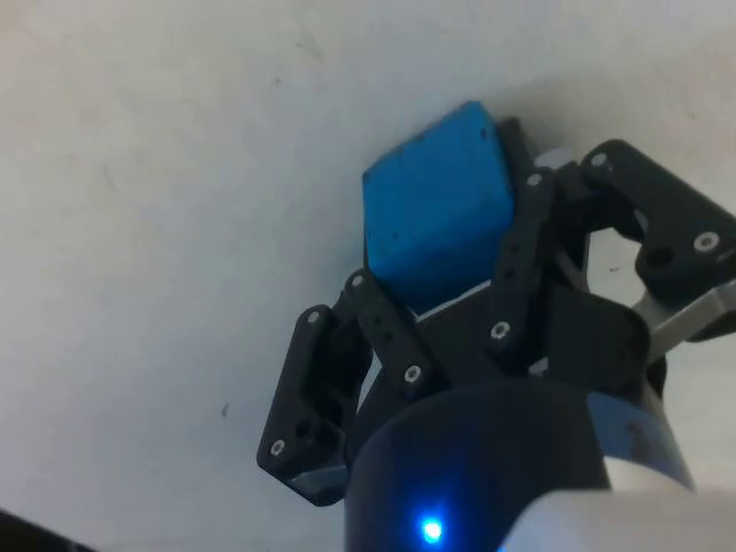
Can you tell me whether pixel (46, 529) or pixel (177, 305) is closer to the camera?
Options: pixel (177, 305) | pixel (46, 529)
pixel (177, 305)
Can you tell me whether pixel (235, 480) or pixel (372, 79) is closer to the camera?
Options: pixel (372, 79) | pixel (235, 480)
pixel (372, 79)
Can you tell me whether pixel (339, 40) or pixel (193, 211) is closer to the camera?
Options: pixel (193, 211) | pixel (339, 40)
pixel (339, 40)
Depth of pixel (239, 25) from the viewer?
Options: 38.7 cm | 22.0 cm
22.0 cm
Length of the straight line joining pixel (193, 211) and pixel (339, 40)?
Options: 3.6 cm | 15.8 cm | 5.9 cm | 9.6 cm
9.6 cm
